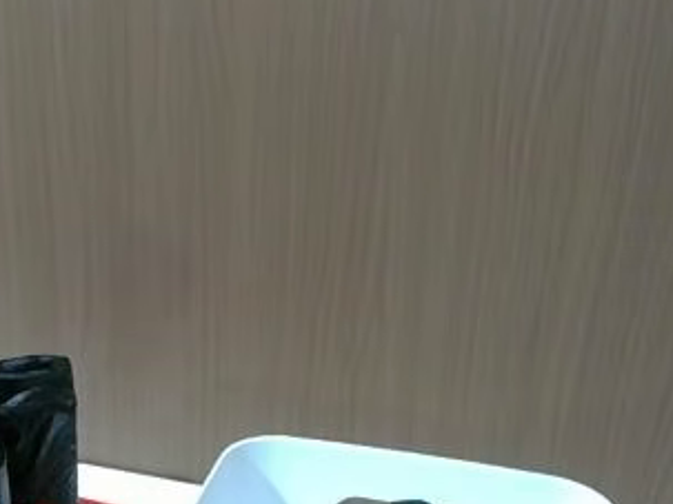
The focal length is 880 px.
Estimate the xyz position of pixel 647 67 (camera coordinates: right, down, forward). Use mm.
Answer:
(167, -100, 516)

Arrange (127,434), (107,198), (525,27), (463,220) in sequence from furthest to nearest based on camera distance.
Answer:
(127,434)
(107,198)
(463,220)
(525,27)

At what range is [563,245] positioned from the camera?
1.807 feet

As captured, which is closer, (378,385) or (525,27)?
(525,27)

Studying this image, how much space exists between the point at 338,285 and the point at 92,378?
0.203 m

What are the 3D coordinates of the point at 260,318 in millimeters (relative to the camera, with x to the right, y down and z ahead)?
(-53, 46, 598)

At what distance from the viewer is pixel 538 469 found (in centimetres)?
59.3

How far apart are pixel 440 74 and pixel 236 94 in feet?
0.413

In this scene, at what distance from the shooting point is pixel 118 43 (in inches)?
22.15

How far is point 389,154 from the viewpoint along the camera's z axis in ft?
1.813

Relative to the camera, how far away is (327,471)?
18.75 inches

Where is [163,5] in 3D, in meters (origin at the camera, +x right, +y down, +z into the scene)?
(-0.110, -0.157, 0.551)

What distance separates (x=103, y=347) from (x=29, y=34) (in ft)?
0.747

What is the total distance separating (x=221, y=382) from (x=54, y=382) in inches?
8.10

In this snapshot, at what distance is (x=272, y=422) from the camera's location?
2.030 feet

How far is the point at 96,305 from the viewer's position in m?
0.617

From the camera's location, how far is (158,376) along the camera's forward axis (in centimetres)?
62.4

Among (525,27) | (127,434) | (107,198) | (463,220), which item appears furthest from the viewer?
(127,434)

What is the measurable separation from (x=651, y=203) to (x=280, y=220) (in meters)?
0.218

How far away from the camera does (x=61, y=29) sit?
1.859 ft

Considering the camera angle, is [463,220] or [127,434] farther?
[127,434]

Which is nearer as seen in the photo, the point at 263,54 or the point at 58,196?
the point at 263,54

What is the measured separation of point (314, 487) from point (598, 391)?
20.0cm
